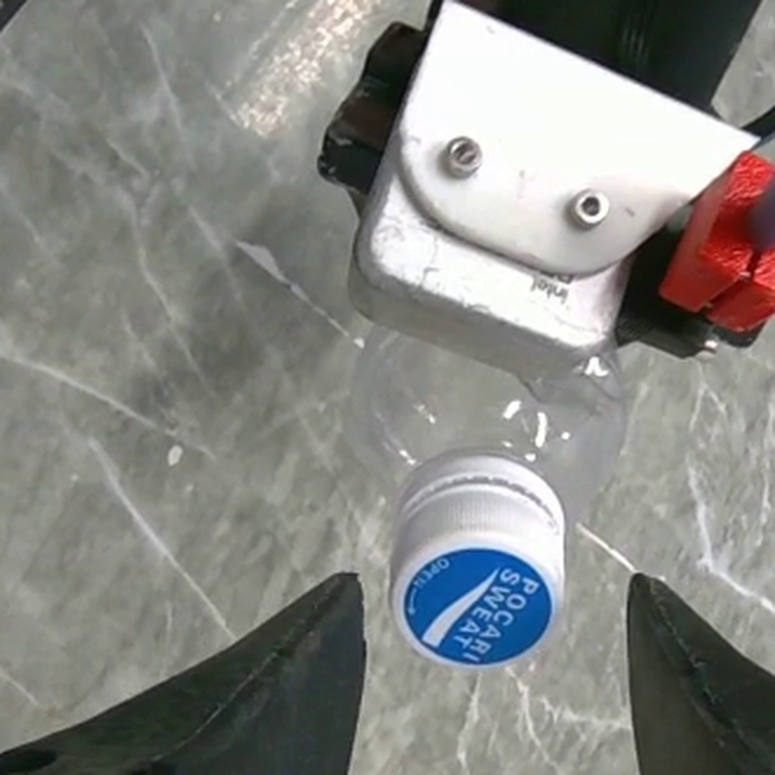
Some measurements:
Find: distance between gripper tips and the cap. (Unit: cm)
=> 1.1cm
